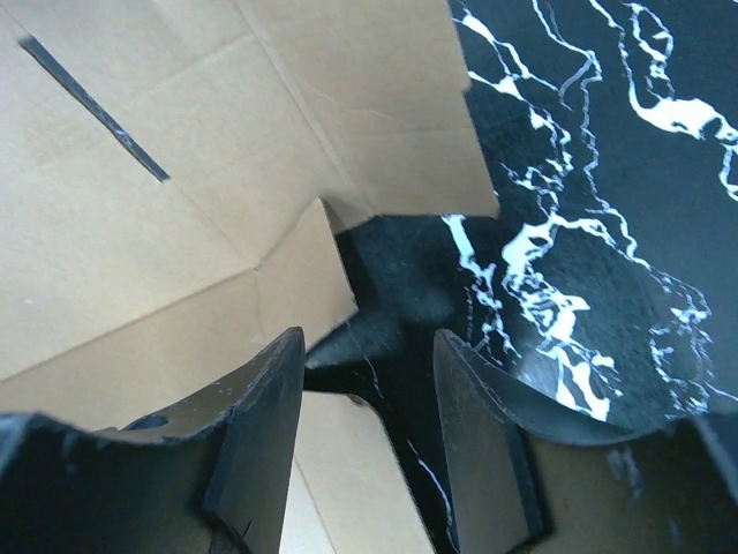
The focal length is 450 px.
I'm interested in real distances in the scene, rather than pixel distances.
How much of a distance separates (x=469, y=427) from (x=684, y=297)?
13.7cm

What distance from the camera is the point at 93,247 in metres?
0.19

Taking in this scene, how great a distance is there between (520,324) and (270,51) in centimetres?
14.2

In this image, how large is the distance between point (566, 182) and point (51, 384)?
281 mm

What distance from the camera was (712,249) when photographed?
0.18m

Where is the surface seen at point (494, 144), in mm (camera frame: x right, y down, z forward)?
(53, -60, 199)

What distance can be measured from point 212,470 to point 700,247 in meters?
0.20

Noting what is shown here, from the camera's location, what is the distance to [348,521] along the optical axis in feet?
0.67

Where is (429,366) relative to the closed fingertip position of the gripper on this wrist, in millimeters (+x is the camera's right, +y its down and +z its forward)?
(27, 18, 53)

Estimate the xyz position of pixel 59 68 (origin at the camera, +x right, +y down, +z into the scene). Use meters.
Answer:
(-0.092, -0.063, 0.131)

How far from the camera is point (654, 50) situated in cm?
18.6

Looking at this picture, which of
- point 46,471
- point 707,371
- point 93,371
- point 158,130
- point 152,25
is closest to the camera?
point 46,471

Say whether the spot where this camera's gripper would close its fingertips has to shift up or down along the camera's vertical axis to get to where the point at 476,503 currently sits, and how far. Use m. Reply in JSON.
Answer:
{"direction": "down", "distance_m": 0.026}

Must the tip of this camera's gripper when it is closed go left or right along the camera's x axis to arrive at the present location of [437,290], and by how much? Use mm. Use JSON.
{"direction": "right", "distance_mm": 30}

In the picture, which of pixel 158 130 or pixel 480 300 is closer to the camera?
pixel 158 130

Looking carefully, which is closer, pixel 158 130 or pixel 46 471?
pixel 46 471

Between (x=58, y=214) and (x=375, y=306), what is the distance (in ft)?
0.43

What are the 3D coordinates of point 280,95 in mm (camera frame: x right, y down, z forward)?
(-31, -62, 150)

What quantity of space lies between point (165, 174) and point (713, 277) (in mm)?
217

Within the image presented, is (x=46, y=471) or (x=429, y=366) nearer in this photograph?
(x=46, y=471)

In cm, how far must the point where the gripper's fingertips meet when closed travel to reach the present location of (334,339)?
6.5

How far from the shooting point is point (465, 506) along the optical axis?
4.04 inches

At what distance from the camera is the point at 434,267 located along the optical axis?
7.99 inches

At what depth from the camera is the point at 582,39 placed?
192 millimetres

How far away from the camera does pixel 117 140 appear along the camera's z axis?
0.499 feet

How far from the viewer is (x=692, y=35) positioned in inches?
7.19

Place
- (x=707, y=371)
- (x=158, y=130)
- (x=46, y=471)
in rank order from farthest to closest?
(x=707, y=371) → (x=158, y=130) → (x=46, y=471)
